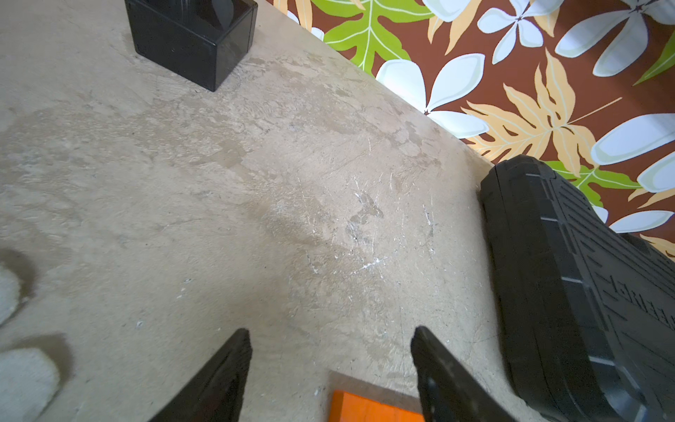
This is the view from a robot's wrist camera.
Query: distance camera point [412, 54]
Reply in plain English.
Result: The depth of point [412, 54] is 39.5 cm.
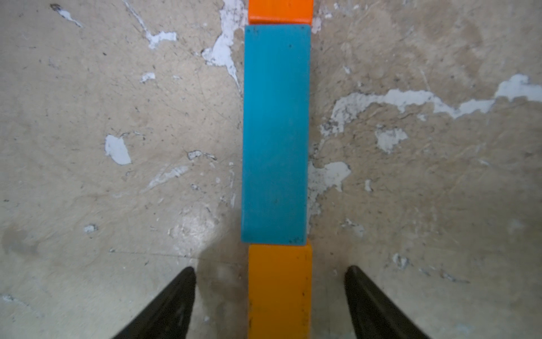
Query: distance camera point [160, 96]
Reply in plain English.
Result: The depth of point [160, 96] is 10.1 cm.
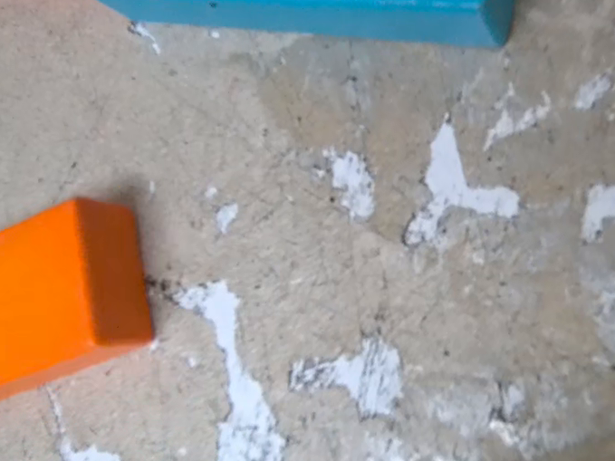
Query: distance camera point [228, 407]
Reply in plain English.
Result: The depth of point [228, 407] is 12.9 cm.
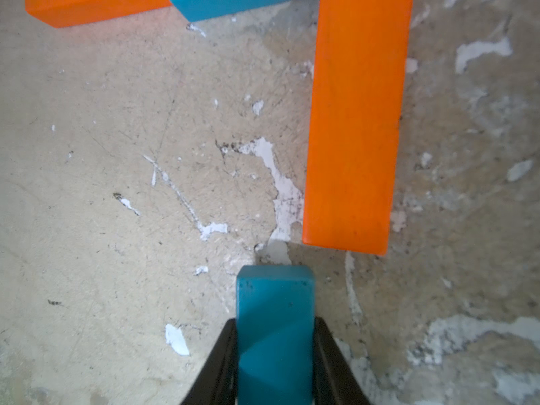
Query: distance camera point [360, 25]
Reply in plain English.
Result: The depth of point [360, 25] is 7.3 cm.
